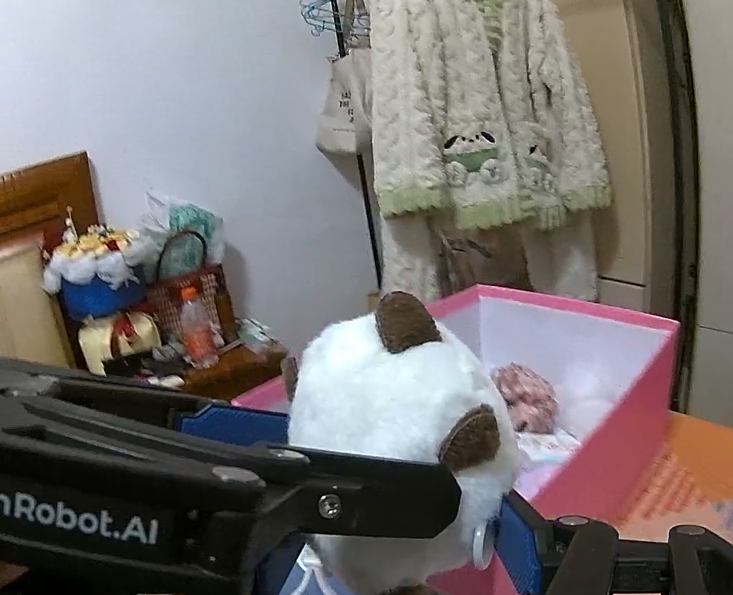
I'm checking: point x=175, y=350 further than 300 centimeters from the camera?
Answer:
no
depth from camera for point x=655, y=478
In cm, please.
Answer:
I'd say 35.6 centimeters.
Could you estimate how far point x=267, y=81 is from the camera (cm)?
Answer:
Point x=267, y=81 sits about 142.6 centimeters away.
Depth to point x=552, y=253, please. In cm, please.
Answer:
Estimated at 126.4 centimeters.
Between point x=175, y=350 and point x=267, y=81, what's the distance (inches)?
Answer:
approx 31.5 inches
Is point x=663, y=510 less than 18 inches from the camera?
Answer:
yes
